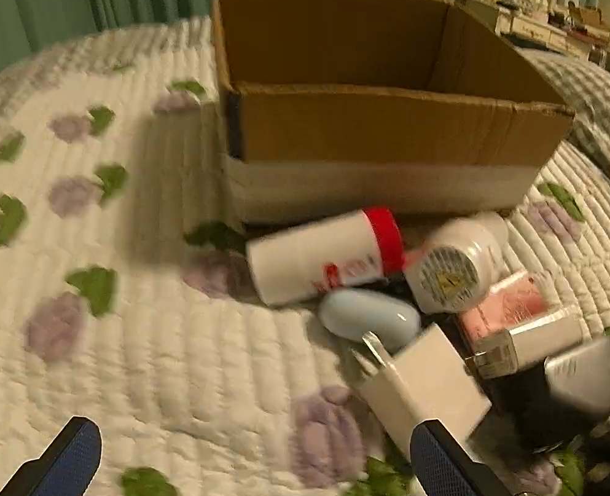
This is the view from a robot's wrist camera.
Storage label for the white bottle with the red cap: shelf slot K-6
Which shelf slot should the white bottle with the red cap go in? It should go in shelf slot K-6.
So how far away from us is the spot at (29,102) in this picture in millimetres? 299 mm
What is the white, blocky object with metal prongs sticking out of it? It is a plug-in power adapter.
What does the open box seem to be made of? Brown and white cardboard
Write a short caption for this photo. Assorted small items beside an open box on a floral quilt
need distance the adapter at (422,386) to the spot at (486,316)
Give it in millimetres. 74 mm
